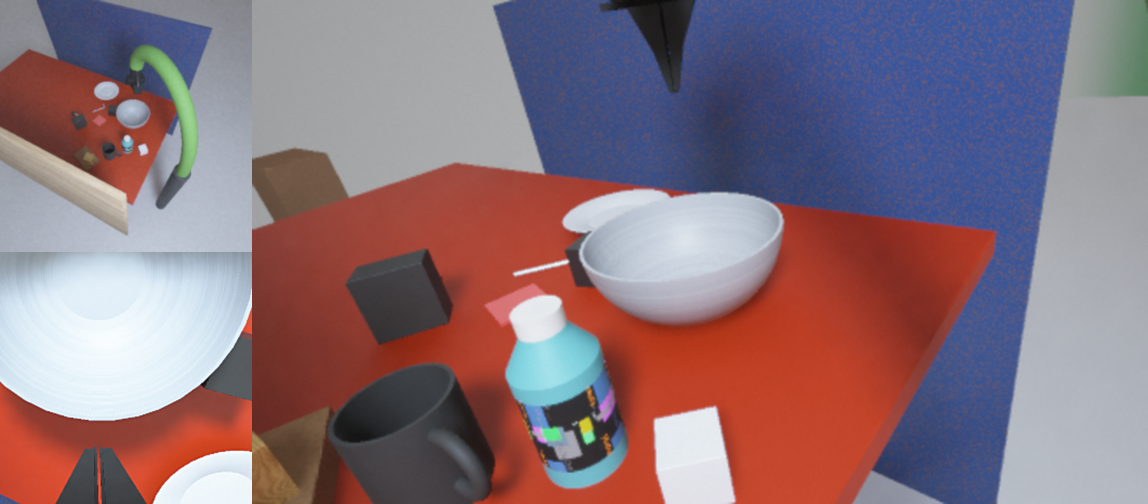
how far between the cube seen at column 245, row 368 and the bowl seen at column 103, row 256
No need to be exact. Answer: Approximately 0.15 m
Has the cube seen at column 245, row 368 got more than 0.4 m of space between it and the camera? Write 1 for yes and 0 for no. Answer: 0
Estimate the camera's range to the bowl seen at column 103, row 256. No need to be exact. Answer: Approximately 0.26 m
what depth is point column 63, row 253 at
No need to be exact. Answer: Approximately 0.25 m
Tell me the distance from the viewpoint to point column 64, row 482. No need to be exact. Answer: Approximately 0.35 m
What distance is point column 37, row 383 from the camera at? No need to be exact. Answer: Approximately 0.23 m
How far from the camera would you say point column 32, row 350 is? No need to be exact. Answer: Approximately 0.25 m
